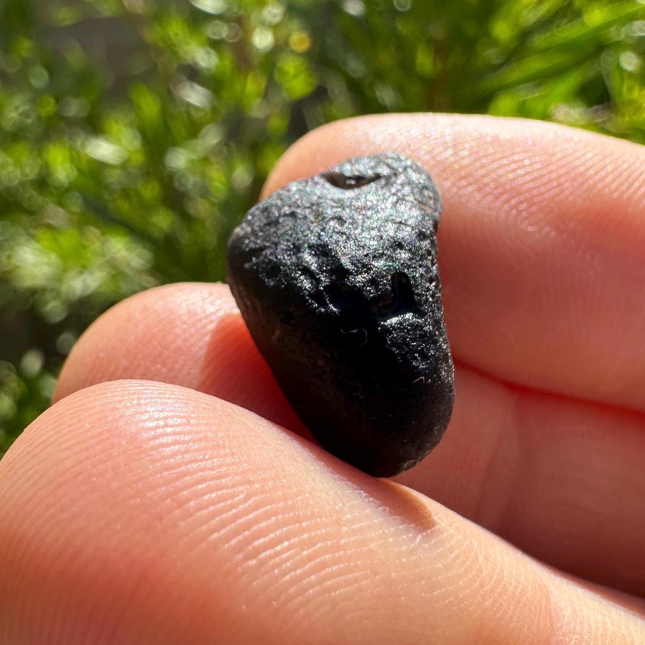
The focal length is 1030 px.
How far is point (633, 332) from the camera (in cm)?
7.5
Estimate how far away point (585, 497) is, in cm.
7.7
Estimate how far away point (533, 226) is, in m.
0.074
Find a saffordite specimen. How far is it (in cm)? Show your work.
Location: (351, 306)
Edge pixels: (325, 172), (387, 474)
Size in the image = sqrt((387 - 325)**2 + (474 - 172)**2) = 308 px
True size ~ 1.9 cm
Distance from the camera = focal length * true size / size in the image = 1030 * 1.9 / 308 = 6.4 cm
